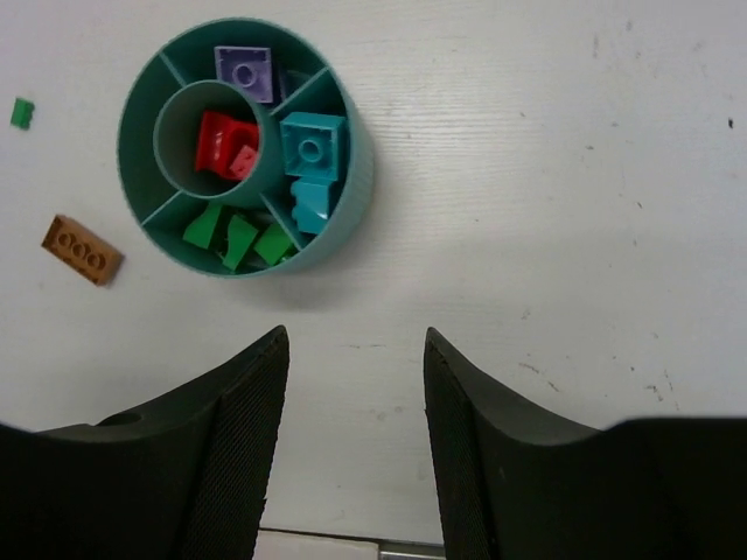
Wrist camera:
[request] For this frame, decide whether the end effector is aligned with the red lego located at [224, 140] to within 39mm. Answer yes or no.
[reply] no
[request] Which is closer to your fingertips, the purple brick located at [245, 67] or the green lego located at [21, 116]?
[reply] purple brick
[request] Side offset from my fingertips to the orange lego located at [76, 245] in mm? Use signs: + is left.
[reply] 246
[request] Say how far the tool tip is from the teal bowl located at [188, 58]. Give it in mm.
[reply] 231
